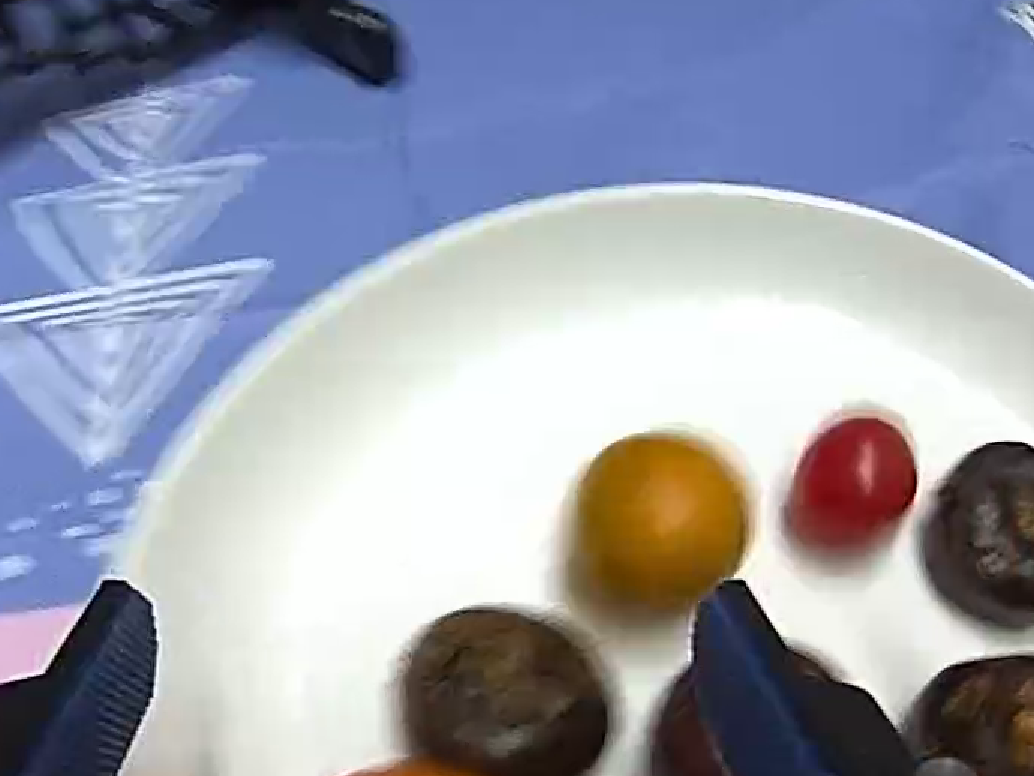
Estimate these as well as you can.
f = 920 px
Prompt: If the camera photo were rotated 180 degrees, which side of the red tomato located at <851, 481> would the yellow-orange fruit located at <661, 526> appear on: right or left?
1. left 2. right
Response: 2

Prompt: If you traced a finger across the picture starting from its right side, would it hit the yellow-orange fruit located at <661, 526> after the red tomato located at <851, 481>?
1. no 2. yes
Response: 2

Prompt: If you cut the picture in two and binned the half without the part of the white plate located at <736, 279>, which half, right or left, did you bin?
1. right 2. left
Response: 2

